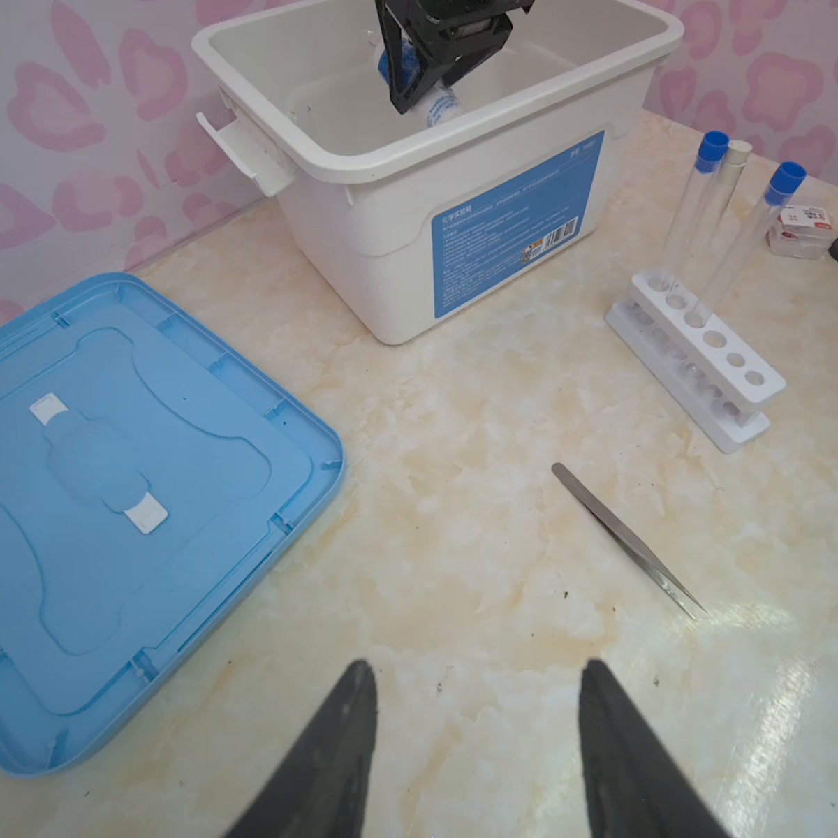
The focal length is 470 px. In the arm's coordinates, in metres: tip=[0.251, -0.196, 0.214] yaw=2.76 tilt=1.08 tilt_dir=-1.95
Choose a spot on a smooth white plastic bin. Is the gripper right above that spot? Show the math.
Smooth white plastic bin: pixel (502, 179)
Where the gripper would land: (467, 744)
Gap right in the image ≈ 0.025 m
Gap up in the image ≈ 0.324 m
Image right, in the arm's axes = (cos(yaw), sin(yaw)) = (cos(2.76), sin(2.76)) = (-0.928, 0.372)
Image up, in the arm's axes = (-sin(yaw), cos(yaw)) = (-0.372, -0.928)
Move = gap right × image right + gap up × image up = 0.025 × (-0.928, 0.372) + 0.324 × (-0.372, -0.928) = (-0.144, -0.291) m
Goal = tip + move = (0.251, -0.196) + (-0.144, -0.291) = (0.107, -0.487) m
Distance to move = √((-0.144)² + (-0.291)²) = 0.325 m
Lined up (within 0.02 m)? 0.325 ≥ 0.02, so no
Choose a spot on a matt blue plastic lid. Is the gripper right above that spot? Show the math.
Matt blue plastic lid: pixel (79, 487)
Where the gripper would land: (467, 744)
Gap right in the image ≈ -0.281 m
Gap up in the image ≈ 0.147 m
Image right, in the arm's axes = (cos(yaw), sin(yaw)) = (cos(2.76), sin(2.76)) = (-0.928, 0.372)
Image up, in the arm's axes = (-sin(yaw), cos(yaw)) = (-0.372, -0.928)
Move = gap right × image right + gap up × image up = -0.281 × (-0.928, 0.372) + 0.147 × (-0.372, -0.928) = (0.206, -0.241) m
Goal = tip + move = (0.251, -0.196) + (0.206, -0.241) = (0.457, -0.437) m
Distance to move = √(0.206² + (-0.241)²) = 0.317 m
Lined up (within 0.02 m)? 0.317 ≥ 0.02, so no
